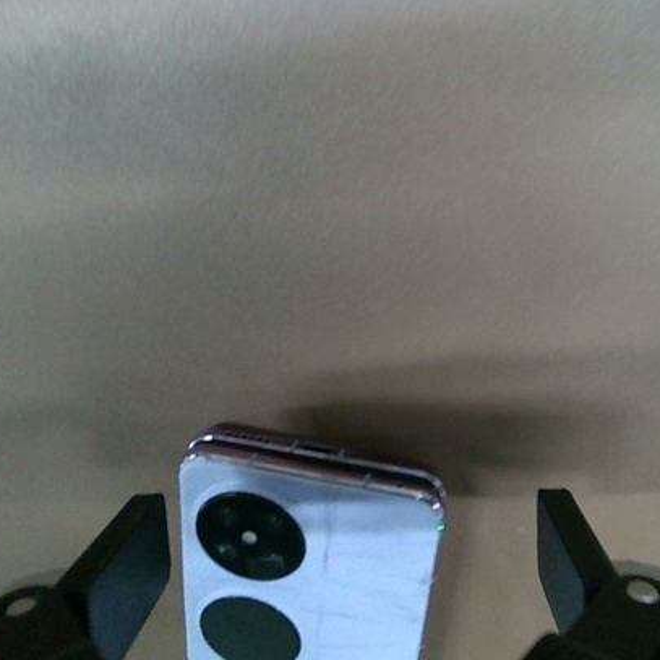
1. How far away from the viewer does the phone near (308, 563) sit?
Roughly 17.7 centimetres.
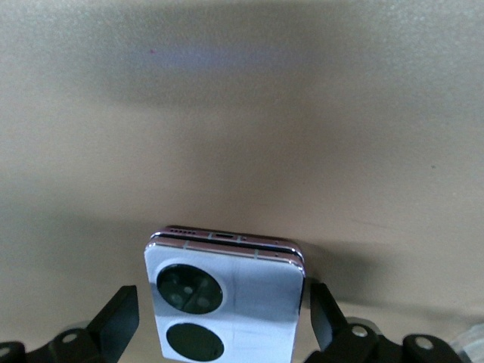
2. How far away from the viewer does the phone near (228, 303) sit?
Roughly 14.0 centimetres.
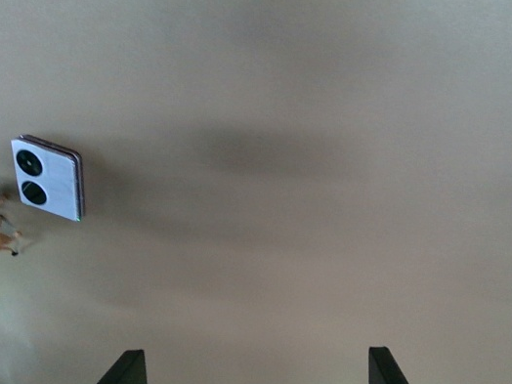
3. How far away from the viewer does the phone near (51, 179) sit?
Roughly 41.6 centimetres.
